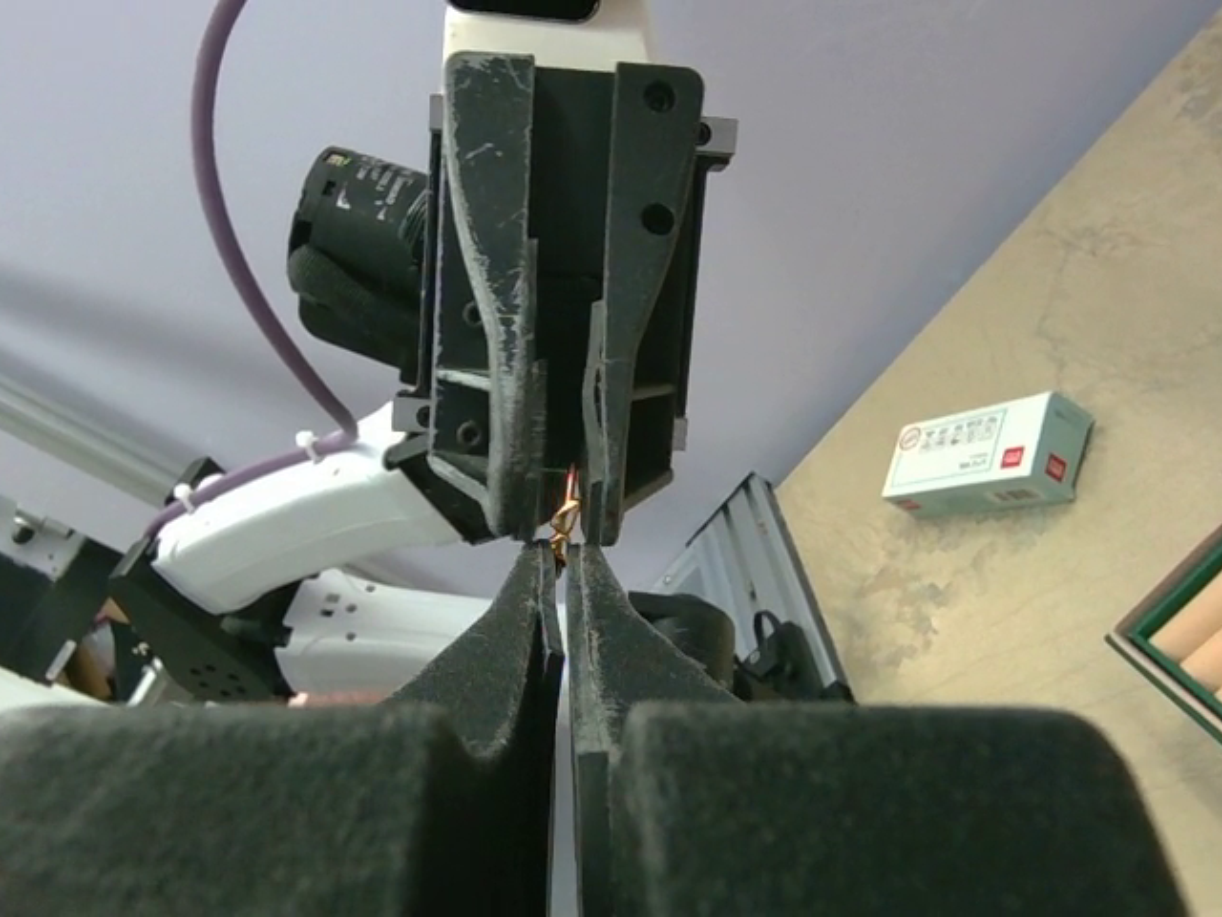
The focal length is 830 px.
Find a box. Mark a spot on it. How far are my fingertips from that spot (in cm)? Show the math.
Where the fingertips would meet: pixel (561, 557), depth ≈ 15.0 cm
Box: pixel (986, 459), depth ≈ 46.6 cm
Forward = object depth − fingertip depth = 46.6 − 15.0 = 31.6 cm
Right of the fingertips ≈ 23.6 cm
Down from the fingertips ≈ -2.2 cm
Total distance = √(forward² + right² + down²) = √(31.6² + 23.6² + (-2.2)²) = 39.5 cm
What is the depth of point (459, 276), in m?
0.21
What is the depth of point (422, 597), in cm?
49.1
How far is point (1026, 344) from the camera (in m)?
0.54
